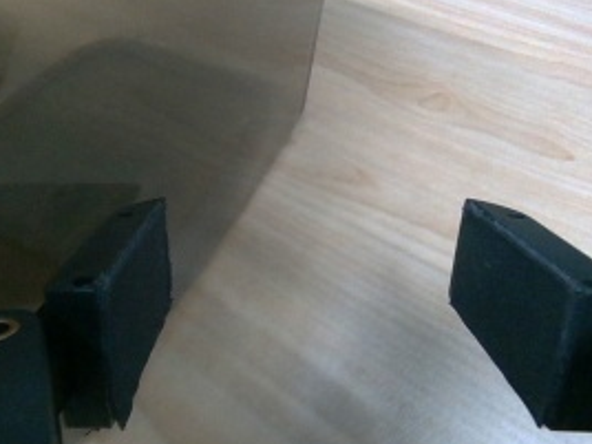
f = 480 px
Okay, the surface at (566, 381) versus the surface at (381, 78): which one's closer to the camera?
Going with the surface at (566, 381).
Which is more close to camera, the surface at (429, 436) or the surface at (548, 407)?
The surface at (548, 407), it seems.
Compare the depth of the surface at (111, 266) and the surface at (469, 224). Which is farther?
The surface at (469, 224) lies farther out.
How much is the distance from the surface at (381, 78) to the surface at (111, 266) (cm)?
That's roughly 18.2 centimeters.
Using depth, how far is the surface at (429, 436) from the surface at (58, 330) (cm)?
Around 10.3 centimeters.
